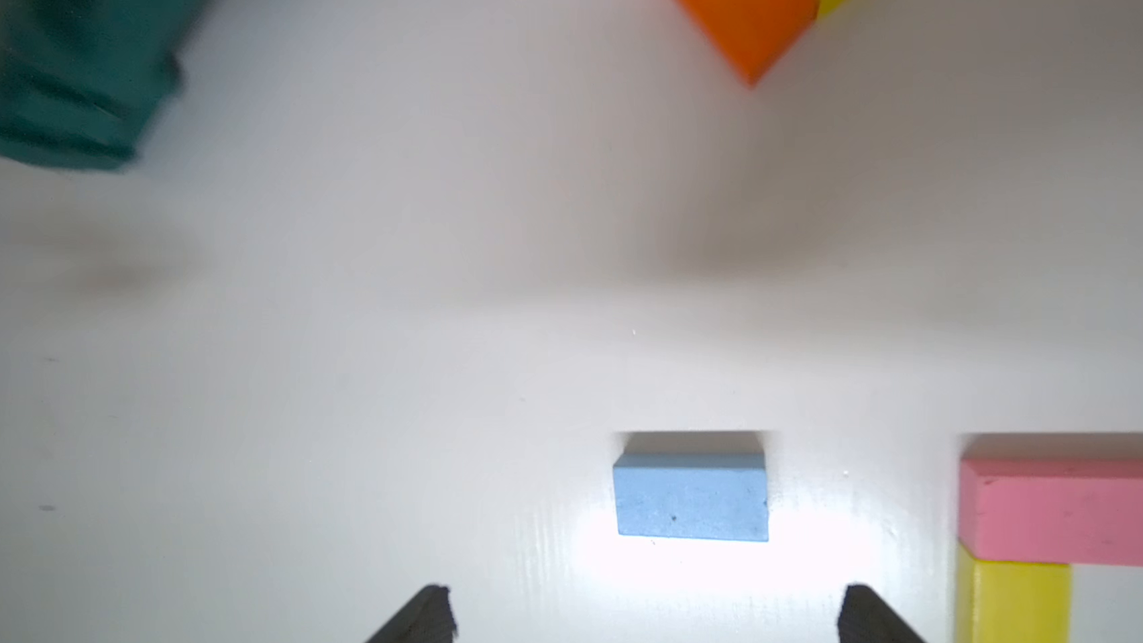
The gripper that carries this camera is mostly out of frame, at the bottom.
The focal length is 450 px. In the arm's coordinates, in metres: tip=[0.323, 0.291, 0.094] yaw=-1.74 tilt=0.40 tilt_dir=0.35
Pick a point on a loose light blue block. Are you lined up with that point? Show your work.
Loose light blue block: at (689, 495)
Spot straight below the gripper: (683, 478)
Offset right in the picture ≈ 0.002 m
Offset up in the picture ≈ -0.006 m
Picture right, in the arm's axes = (cos(yaw), sin(yaw)) = (cos(-1.74), sin(-1.74)) = (-0.168, -0.986)
Picture up, in the arm's axes = (-sin(yaw), cos(yaw)) = (0.986, -0.168)
Move = offset right × picture right + offset up × picture up = 0.002 × (-0.168, -0.986) + (-0.006) × (0.986, -0.168) = (-0.006, -0.001) m
New position = tip + move = (0.323, 0.291) + (-0.006, -0.001) = (0.317, 0.290) m
Distance to move = √((-0.006)² + (-0.001)²) = 0.006 m
Lined up (within 0.02 m)? 0.006 < 0.02, so yes
